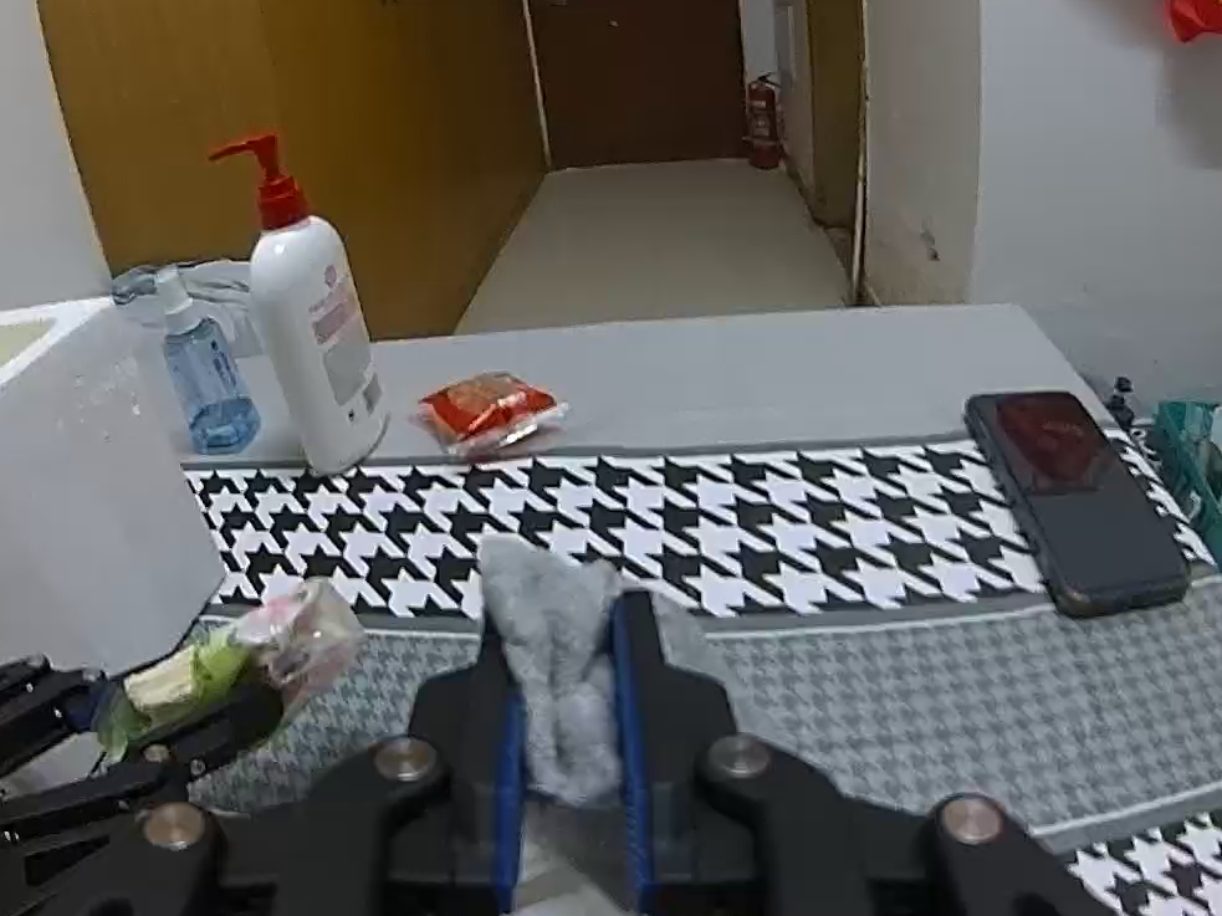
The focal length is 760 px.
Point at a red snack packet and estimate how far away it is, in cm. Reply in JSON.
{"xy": [487, 413], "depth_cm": 42.6}
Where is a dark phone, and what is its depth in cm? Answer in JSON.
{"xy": [1109, 553], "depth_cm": 27.7}
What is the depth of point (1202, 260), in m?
1.09
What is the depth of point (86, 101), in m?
1.34
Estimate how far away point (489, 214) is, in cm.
274.0
